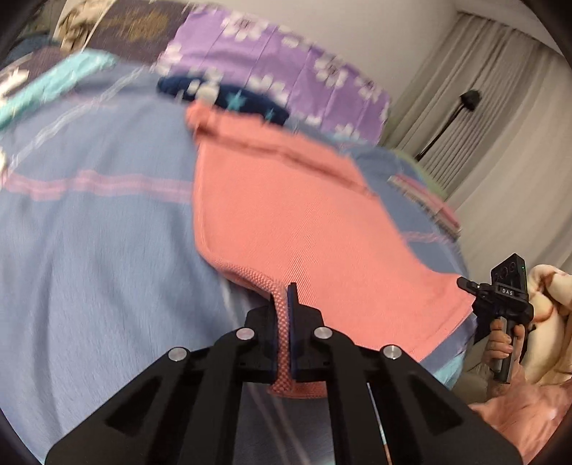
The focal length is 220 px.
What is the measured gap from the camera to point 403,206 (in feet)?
1.781

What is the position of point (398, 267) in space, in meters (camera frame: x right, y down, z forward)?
(0.143, 0.044, 0.257)

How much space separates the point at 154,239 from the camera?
0.159 m

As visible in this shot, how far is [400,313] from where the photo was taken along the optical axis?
192 mm

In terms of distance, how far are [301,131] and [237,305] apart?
76.3 centimetres

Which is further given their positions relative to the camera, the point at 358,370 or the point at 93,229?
the point at 93,229

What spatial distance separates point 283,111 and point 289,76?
73.3 centimetres

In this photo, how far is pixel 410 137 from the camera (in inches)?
56.43

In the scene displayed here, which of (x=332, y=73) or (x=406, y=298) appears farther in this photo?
(x=332, y=73)

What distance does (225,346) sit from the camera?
68mm

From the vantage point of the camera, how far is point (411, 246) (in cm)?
40.4

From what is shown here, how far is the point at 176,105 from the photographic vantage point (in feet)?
1.229

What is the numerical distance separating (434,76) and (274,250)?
2025 mm

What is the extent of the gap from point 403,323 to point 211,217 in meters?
0.208

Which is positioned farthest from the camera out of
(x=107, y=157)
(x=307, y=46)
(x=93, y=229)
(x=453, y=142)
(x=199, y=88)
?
(x=453, y=142)

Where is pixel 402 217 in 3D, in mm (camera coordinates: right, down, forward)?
(281, -36, 487)

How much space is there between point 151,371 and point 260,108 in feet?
1.817

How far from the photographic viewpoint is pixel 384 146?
5.288 feet

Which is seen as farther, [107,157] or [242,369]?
[107,157]

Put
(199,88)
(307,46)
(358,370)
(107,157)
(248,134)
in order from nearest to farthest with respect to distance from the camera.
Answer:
(358,370) → (107,157) → (248,134) → (199,88) → (307,46)

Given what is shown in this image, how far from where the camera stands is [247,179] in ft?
0.792

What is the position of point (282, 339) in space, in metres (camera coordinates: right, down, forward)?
(-0.001, 0.042, 0.080)

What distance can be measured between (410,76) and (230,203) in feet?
6.728
